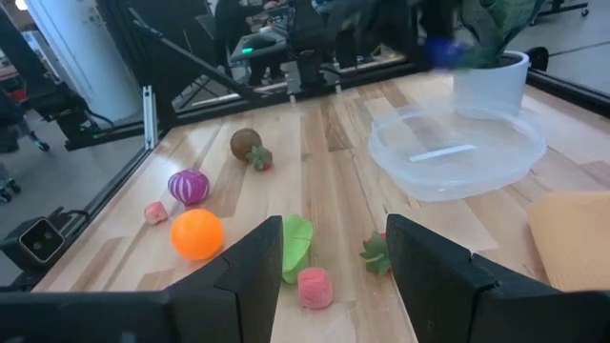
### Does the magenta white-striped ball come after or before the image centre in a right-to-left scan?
after

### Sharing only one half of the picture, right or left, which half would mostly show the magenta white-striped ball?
left

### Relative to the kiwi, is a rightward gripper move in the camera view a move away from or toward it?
away from

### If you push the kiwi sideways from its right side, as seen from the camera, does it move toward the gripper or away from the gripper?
away from the gripper

